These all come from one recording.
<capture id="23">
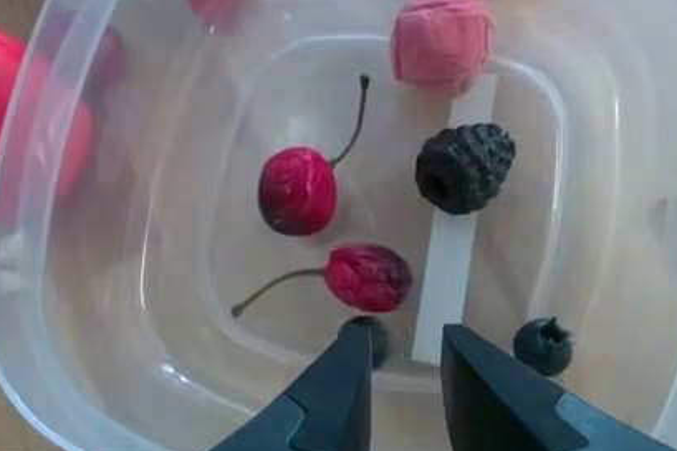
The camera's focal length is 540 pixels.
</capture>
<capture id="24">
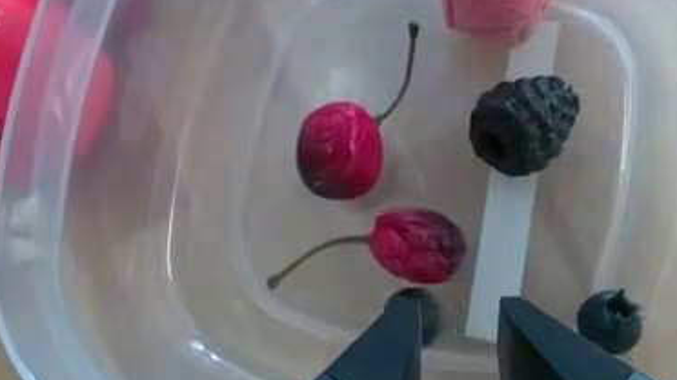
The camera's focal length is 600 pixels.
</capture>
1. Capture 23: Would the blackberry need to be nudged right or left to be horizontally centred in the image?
left
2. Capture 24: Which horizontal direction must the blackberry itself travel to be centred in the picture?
left
